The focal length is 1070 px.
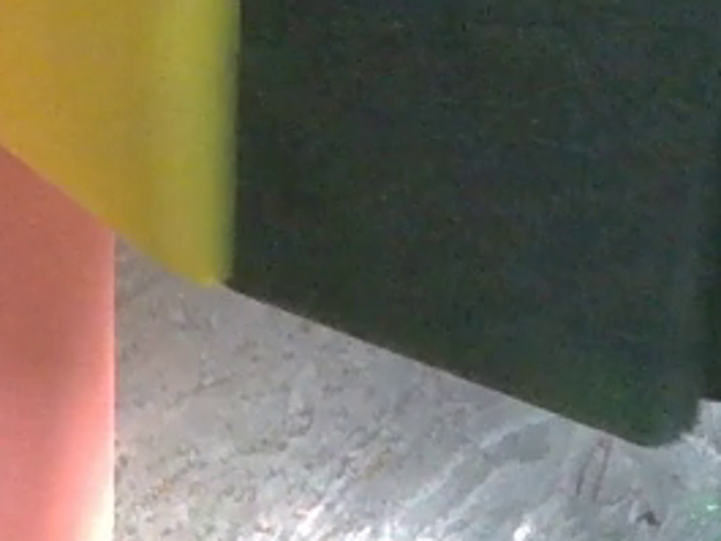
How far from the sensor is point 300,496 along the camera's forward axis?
14.5 centimetres

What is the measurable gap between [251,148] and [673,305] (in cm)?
2.8

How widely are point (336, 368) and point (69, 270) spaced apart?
5.0 centimetres

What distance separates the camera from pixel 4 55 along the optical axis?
7.2cm

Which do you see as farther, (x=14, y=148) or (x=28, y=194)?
(x=28, y=194)

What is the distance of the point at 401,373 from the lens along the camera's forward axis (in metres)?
0.160

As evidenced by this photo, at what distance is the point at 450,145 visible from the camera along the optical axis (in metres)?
0.063

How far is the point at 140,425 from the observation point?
0.390 ft

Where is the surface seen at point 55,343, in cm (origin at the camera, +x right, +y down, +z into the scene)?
(-3.1, 0.7, 10.7)

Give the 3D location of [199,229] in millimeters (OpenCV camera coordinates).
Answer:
(-10, -3, 66)

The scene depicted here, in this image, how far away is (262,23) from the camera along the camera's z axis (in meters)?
0.061

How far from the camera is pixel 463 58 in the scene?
0.200ft

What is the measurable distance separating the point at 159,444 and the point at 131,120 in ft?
0.210

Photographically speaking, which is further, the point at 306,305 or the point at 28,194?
the point at 28,194

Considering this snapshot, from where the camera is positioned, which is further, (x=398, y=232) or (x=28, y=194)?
(x=28, y=194)

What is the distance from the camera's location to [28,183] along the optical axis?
0.101 metres

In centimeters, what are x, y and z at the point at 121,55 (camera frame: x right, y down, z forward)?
(-1.5, -1.3, 6.5)

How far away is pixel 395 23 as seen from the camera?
0.198ft

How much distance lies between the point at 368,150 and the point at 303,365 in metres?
0.080

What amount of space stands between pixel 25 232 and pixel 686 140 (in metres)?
0.065
